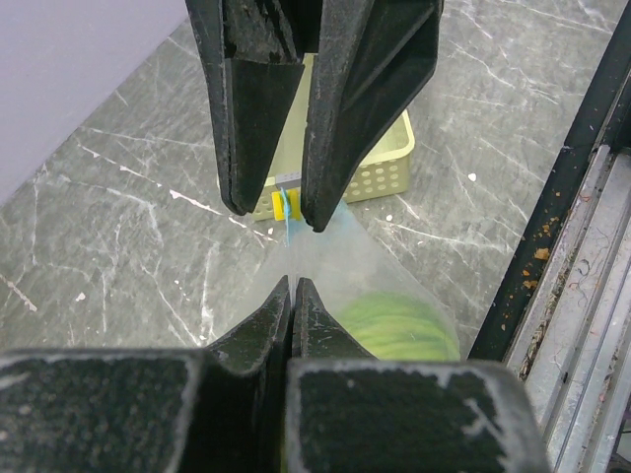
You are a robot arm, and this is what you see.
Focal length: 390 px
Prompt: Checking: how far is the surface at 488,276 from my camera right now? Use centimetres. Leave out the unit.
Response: 38

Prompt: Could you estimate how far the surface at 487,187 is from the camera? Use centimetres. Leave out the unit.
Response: 43

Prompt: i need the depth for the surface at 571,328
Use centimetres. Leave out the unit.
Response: 35

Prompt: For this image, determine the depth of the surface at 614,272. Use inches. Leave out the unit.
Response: 14

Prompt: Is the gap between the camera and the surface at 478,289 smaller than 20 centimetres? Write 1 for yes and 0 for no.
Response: 0

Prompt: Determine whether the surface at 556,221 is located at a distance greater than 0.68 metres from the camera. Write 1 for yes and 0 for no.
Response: 0

